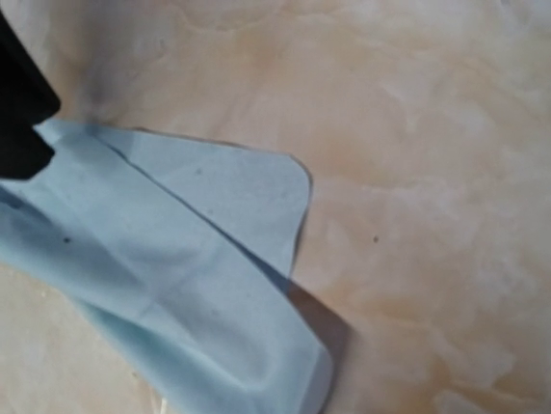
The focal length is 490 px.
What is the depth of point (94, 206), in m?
0.16
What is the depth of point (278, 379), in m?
0.14
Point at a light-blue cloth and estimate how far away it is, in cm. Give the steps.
Location: (114, 226)
Edges: (118, 347), (282, 156)
Apparent size = √((282 - 118)² + (347 - 156)²) = 252 px
True size ≈ 7.9 cm
Distance = focal length · true size / apparent size = 490 · 7.9 / 252 = 15.4 cm
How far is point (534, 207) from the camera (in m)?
0.13
